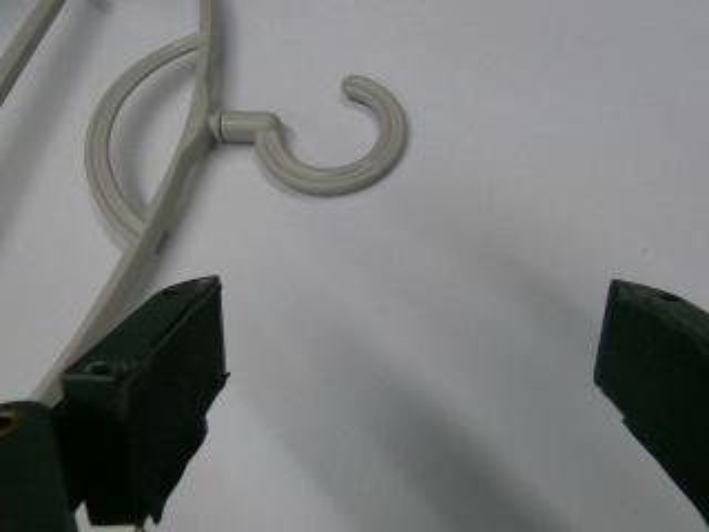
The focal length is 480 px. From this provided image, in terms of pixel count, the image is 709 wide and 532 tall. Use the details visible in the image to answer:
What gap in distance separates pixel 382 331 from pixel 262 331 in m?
0.043

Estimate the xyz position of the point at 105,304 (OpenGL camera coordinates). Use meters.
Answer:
(-0.090, -0.014, -0.174)

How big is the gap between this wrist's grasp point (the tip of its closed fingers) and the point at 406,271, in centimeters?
6.7

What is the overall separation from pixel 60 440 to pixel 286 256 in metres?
0.126

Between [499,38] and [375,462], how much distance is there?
0.203 meters

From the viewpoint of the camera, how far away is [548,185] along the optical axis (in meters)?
0.190

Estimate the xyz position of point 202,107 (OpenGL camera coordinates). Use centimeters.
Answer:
(-6.7, 7.0, -21.5)

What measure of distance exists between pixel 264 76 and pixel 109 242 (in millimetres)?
108

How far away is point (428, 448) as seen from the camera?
0.487 ft

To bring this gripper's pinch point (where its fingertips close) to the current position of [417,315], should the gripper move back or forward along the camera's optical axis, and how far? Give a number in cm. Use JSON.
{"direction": "forward", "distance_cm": 5.7}

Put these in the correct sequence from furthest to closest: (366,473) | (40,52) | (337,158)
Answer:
(40,52) > (337,158) > (366,473)

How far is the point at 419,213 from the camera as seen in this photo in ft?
0.622

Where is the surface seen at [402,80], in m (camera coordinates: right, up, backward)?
(0.023, 0.087, -0.226)

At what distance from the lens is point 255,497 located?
14.7cm

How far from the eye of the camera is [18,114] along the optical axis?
0.242 meters

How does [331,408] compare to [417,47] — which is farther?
[417,47]

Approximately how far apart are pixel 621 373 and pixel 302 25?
9.26 inches

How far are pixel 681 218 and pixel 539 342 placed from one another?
7.6 centimetres

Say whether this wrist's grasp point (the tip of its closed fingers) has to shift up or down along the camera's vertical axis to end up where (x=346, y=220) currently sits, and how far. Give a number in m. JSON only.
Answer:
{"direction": "up", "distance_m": 0.024}

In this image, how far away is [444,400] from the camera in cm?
15.5

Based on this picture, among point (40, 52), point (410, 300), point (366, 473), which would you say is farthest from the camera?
point (40, 52)

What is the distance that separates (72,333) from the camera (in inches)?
7.11

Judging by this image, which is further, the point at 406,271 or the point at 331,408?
the point at 406,271

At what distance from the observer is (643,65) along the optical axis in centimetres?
21.5

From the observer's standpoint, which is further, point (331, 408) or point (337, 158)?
point (337, 158)

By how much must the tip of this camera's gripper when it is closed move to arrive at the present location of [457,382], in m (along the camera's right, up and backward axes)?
(0.023, -0.032, -0.045)

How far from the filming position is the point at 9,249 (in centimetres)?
20.2
